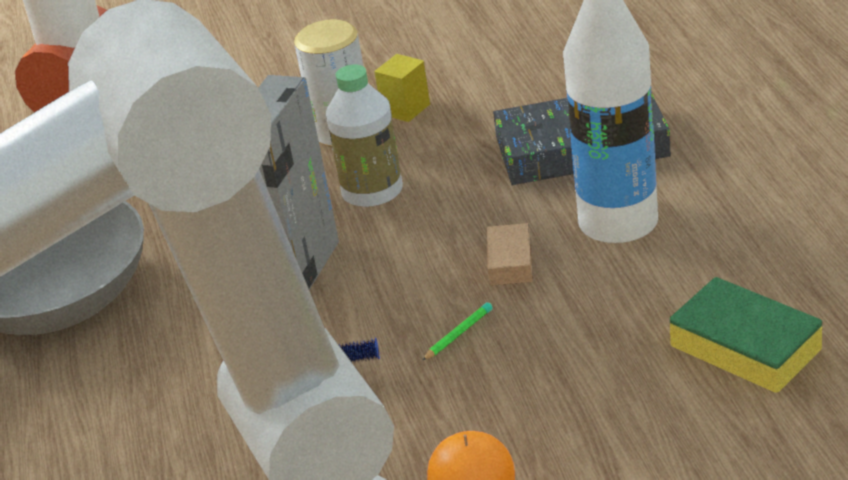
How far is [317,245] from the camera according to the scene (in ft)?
4.91

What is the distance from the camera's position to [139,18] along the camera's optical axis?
0.95 metres

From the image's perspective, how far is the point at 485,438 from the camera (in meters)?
1.21

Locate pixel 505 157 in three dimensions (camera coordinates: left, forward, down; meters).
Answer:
(-0.082, 1.591, -0.083)

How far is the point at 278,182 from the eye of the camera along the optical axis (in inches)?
55.15

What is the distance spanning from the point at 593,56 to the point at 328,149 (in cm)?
40.0

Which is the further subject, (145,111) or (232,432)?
(232,432)

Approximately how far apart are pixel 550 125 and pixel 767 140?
8.59 inches

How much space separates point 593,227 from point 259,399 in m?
0.51

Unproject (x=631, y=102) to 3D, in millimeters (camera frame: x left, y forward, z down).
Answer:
(-184, 1399, -122)

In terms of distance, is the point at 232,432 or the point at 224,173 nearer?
the point at 224,173

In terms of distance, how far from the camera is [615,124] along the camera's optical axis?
1.41 m

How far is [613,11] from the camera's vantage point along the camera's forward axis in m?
1.36

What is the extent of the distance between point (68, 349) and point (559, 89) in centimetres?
60.3

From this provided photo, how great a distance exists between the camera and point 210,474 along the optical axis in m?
1.30

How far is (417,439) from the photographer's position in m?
1.31

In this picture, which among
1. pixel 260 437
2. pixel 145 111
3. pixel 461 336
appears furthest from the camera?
pixel 461 336
